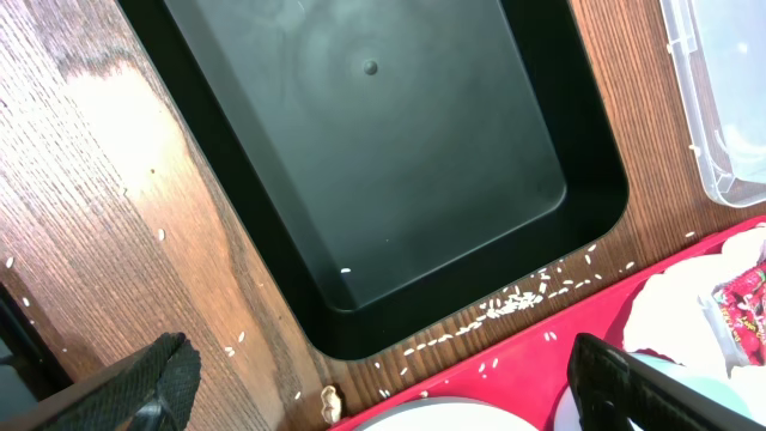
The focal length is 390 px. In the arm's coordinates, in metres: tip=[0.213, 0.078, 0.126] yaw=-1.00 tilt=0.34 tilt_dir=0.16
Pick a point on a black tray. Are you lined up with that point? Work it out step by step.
Black tray: at (405, 109)
Going straight down, the gripper lands at: (349, 241)
Offset right in the image ≈ 0.032 m
Offset up in the image ≈ 0.076 m
Image right, in the arm's axes = (cos(yaw), sin(yaw)) = (cos(-1.00), sin(-1.00)) = (0.540, -0.841)
Image up, in the arm's axes = (-sin(yaw), cos(yaw)) = (0.841, 0.540)
Move = offset right × image right + offset up × image up = 0.032 × (0.540, -0.841) + 0.076 × (0.841, 0.540) = (0.081, 0.014) m
New position = tip + move = (0.213, 0.078) + (0.081, 0.014) = (0.294, 0.092) m
Length of the move = √(0.081² + 0.014²) = 0.082 m
Lined up (within 0.02 m)? 0.082 ≥ 0.02, so no
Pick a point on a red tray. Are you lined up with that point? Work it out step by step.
Red tray: at (522, 387)
Going straight down, the gripper lands at: (349, 241)
Offset right in the image ≈ 0.117 m
Offset up in the image ≈ -0.104 m
Image right, in the arm's axes = (cos(yaw), sin(yaw)) = (cos(-1.00), sin(-1.00)) = (0.540, -0.841)
Image up, in the arm's axes = (-sin(yaw), cos(yaw)) = (0.841, 0.540)
Move = offset right × image right + offset up × image up = 0.117 × (0.540, -0.841) + (-0.104) × (0.841, 0.540) = (-0.024, -0.155) m
New position = tip + move = (0.213, 0.078) + (-0.024, -0.155) = (0.189, -0.077) m
Length of the move = √((-0.024)² + (-0.155)²) = 0.157 m
Lined up (within 0.02 m)? 0.157 ≥ 0.02, so no
